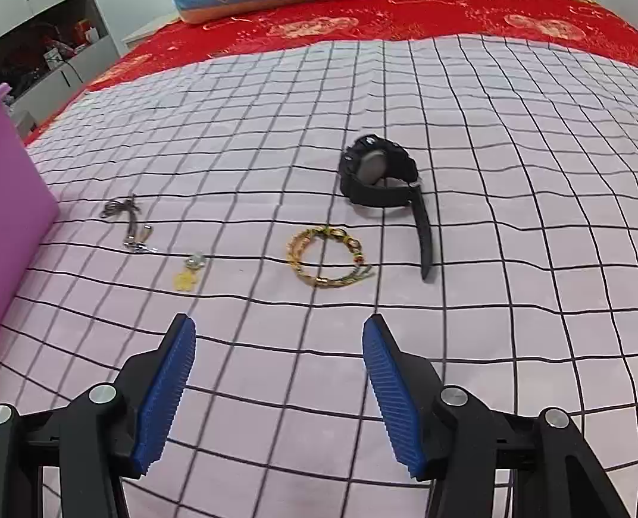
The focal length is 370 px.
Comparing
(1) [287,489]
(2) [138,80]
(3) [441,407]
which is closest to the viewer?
(3) [441,407]

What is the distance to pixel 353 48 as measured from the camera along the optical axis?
569 millimetres

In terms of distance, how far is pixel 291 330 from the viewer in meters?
0.246

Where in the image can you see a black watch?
(380, 182)

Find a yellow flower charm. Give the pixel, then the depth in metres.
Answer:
(188, 276), 0.293 metres

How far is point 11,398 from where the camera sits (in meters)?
0.222

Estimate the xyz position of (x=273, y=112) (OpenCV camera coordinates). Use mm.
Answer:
(-58, -193, 453)

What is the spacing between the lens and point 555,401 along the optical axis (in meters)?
0.178

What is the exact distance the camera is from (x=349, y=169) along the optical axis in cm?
29.1

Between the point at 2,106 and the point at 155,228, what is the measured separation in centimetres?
24.0

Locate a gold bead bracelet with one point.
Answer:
(329, 257)

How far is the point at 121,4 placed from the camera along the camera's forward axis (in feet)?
5.378

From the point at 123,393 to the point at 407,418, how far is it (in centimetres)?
6.6

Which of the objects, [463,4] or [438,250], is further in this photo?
[463,4]

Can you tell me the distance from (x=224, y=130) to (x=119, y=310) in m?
0.271

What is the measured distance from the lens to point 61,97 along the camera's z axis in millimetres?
1557

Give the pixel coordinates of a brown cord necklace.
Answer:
(129, 221)

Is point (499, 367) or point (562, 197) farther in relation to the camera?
point (562, 197)

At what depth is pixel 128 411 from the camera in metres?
0.068

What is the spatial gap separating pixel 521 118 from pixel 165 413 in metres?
0.455

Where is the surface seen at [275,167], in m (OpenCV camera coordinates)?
(-0.044, -0.094, 0.366)
